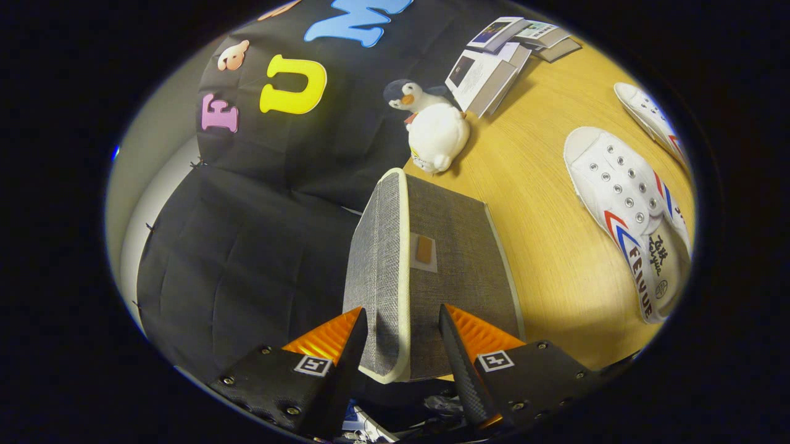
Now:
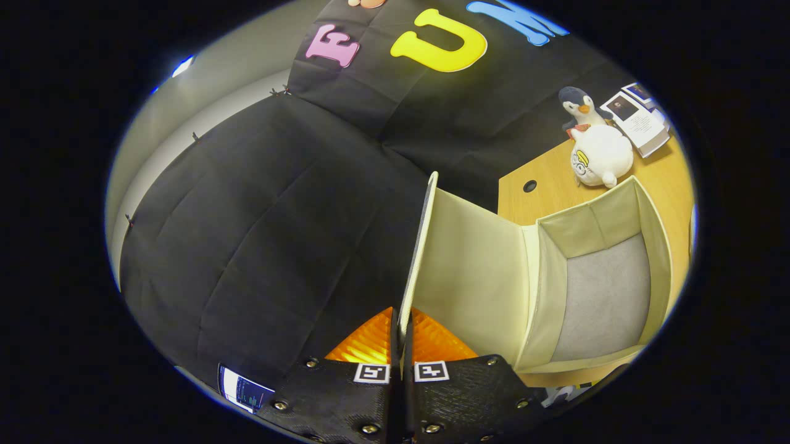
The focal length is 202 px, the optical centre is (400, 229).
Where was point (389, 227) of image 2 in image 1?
[315, 257]
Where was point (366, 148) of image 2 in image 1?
[277, 198]
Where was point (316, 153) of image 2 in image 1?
[241, 216]
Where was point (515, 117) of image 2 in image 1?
[377, 128]
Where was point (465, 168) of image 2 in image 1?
[360, 187]
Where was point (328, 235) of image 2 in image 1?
[270, 278]
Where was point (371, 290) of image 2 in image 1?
[319, 310]
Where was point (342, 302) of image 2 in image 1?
[300, 325]
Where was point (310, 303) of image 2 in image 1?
[277, 331]
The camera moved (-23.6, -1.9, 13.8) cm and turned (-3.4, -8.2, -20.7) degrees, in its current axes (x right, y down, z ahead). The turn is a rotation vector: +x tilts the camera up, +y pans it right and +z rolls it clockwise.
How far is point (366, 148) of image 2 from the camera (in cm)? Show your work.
Match in image 1: (277, 198)
Lens distortion: too large to triangulate
Estimated depth ≈ 80.3 cm
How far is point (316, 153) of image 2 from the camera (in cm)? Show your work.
Match in image 1: (241, 216)
Lens distortion: too large to triangulate
Estimated depth ≈ 69.2 cm
